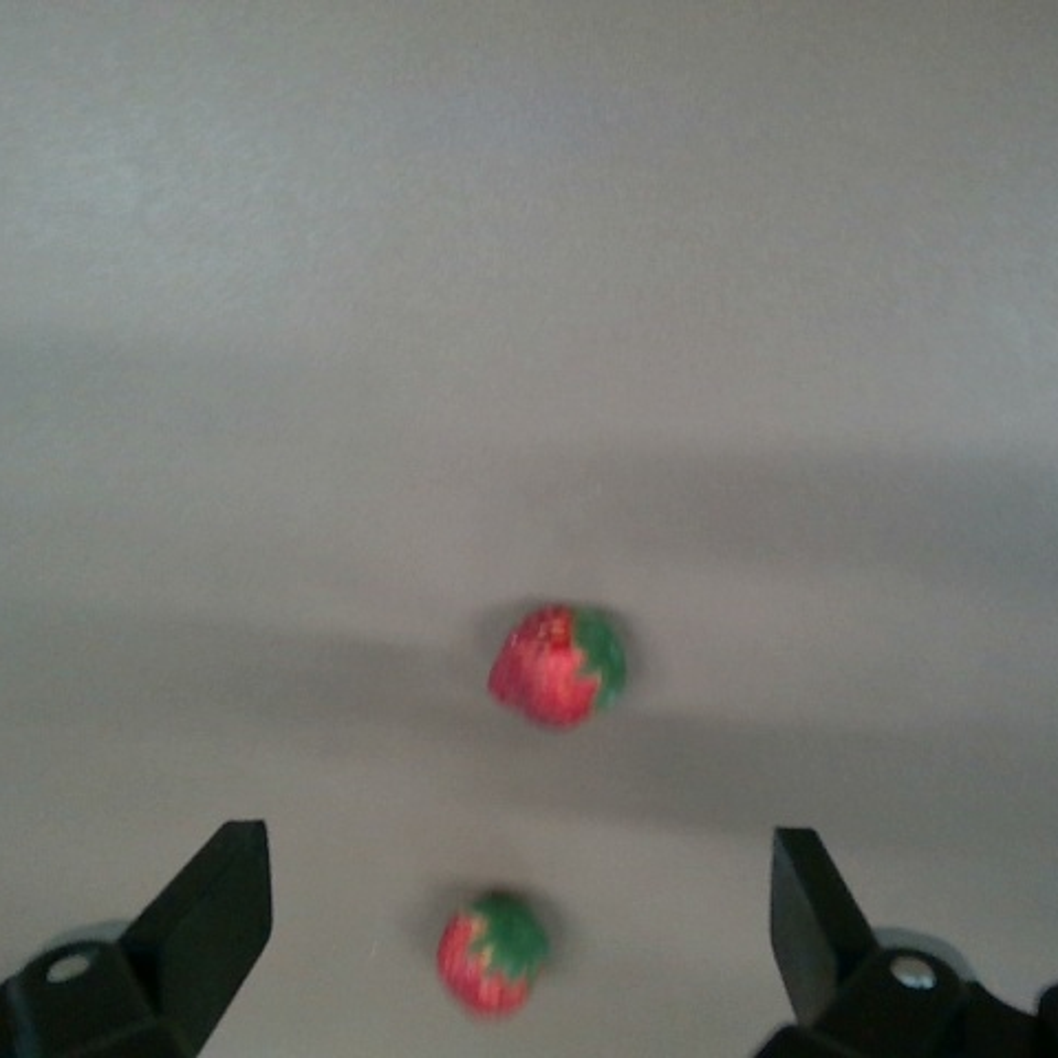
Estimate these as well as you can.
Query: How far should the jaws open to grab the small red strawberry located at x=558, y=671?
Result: 3.3 cm
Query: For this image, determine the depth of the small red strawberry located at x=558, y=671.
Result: 22.3 cm
